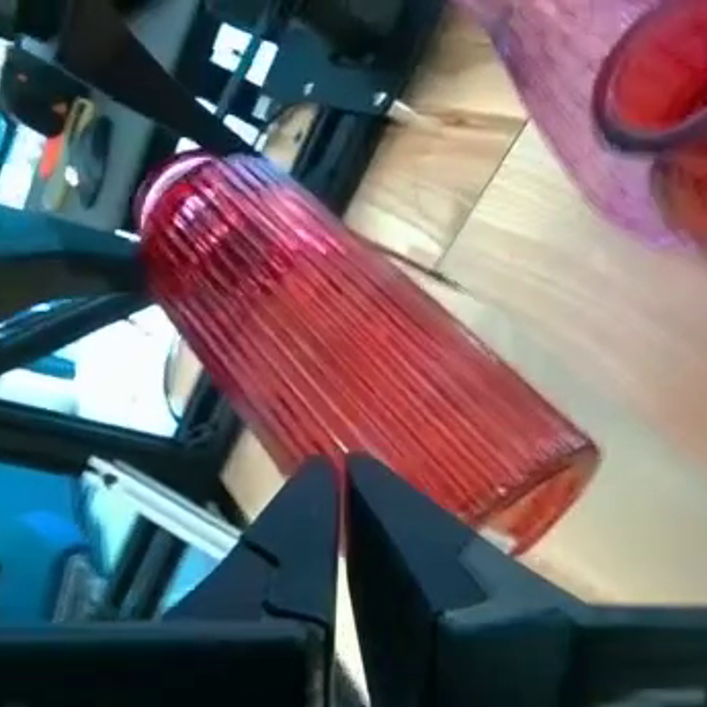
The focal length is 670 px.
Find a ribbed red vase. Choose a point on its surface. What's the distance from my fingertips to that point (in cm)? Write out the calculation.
Where the fingertips would meet: at (337, 483), depth ≈ 10.9 cm
Ribbed red vase: at (353, 419), depth ≈ 14.2 cm
Forward = object depth - fingertip depth = 14.2 - 10.9 = 3.3 cm
Right of the fingertips ≈ 0.6 cm
Down from the fingertips ≈ -0.8 cm
Distance = sqrt(forward^2 + right^2 + down^2) = sqrt(3.3^2 + 0.6^2 + (-0.8)^2) = 3.4 cm
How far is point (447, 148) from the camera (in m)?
0.416
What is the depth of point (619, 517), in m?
0.270
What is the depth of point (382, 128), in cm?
47.2
